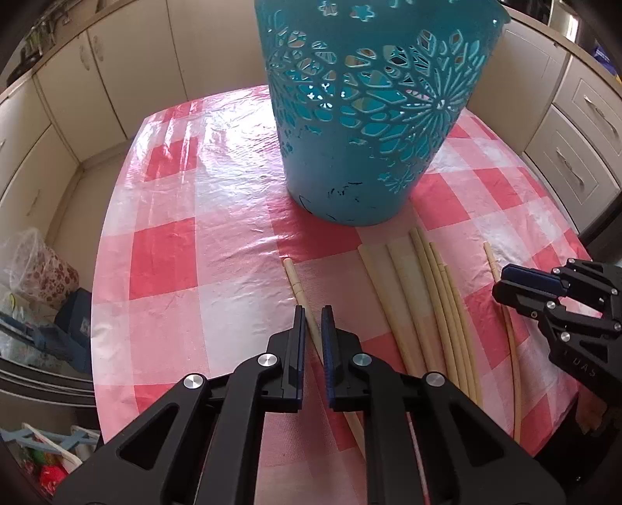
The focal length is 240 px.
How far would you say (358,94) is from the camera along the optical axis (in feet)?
0.251

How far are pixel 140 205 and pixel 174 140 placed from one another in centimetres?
9.3

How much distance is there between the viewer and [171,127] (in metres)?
0.218

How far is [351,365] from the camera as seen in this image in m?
0.076

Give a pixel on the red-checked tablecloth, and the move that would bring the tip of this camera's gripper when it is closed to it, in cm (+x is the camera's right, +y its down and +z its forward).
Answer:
(175, 253), offset (-9.1, -3.4, 1.5)

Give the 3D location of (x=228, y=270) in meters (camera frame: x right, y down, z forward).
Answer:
(-0.050, 0.012, 0.143)

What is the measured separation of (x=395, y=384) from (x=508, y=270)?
145 mm

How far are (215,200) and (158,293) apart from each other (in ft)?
0.266

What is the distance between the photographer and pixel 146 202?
164mm

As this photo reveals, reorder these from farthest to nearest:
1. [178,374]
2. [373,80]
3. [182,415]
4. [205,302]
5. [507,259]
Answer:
1. [507,259]
2. [205,302]
3. [178,374]
4. [373,80]
5. [182,415]

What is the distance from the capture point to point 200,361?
114mm

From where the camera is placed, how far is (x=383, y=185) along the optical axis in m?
0.126

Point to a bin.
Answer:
(39, 272)

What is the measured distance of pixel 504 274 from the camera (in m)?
0.137

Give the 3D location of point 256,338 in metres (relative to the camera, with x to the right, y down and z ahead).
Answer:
(-0.029, 0.047, 0.123)

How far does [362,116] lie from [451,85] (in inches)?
1.68

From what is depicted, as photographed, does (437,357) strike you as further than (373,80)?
Yes

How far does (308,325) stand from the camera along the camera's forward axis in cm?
13.0

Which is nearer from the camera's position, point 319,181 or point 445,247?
point 319,181

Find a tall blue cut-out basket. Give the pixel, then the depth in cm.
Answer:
(373,128), 9.0 cm
